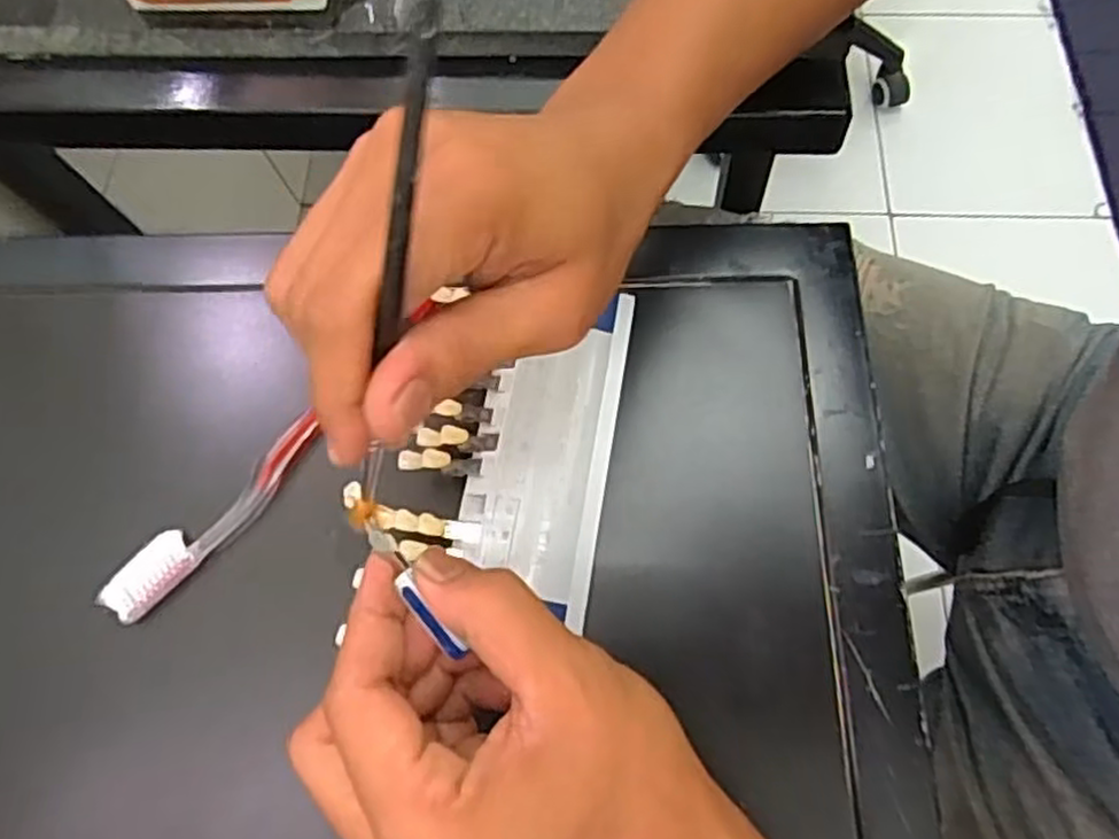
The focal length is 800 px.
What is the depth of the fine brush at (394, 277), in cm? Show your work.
Edge pixels: (430, 0), (364, 500)
Actual size across the view ~ 13.5 cm
Apparent size = sqrt((430 - 364)**2 + (500 - 0)**2) = 504 px
Distance = focal length * actual size / apparent size = 800 * 13.5 / 504 = 21.4 cm
